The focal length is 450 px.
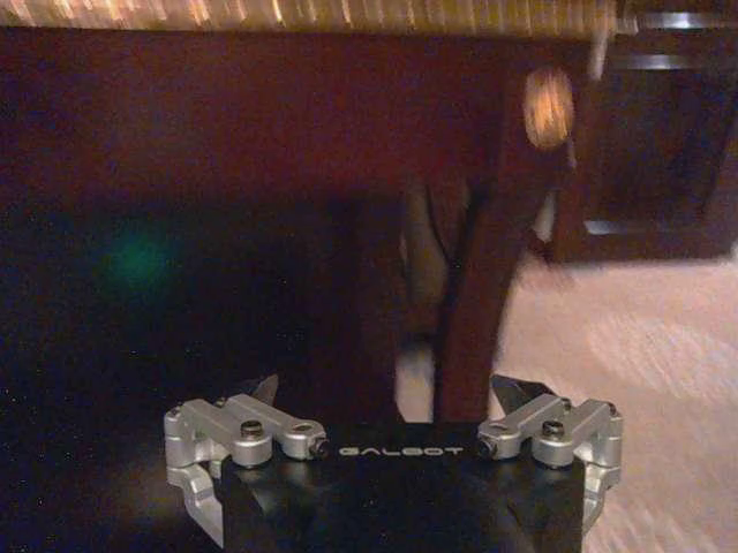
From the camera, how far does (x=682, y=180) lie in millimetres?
1627

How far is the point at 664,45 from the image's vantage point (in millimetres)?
1421

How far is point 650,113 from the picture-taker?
1506 mm

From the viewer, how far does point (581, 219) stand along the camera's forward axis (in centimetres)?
166.9
